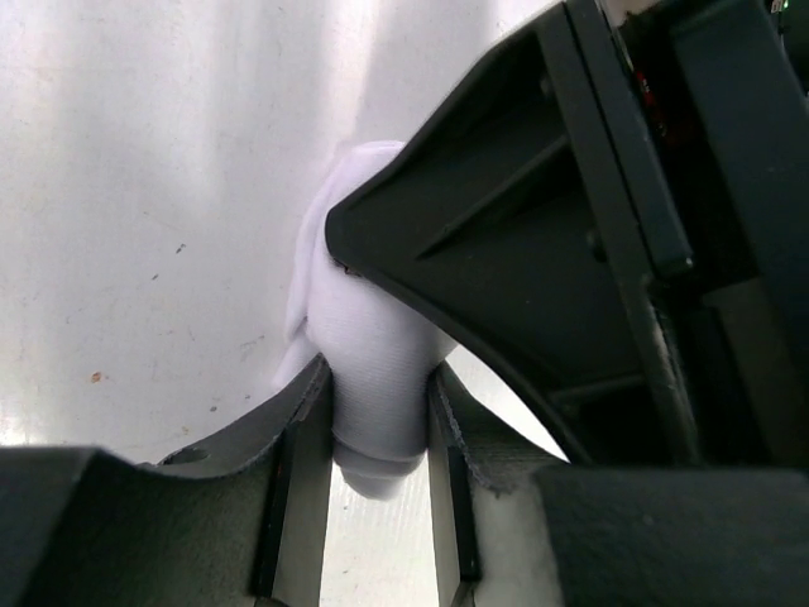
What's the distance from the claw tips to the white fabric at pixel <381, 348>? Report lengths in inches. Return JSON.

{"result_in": 1.0}

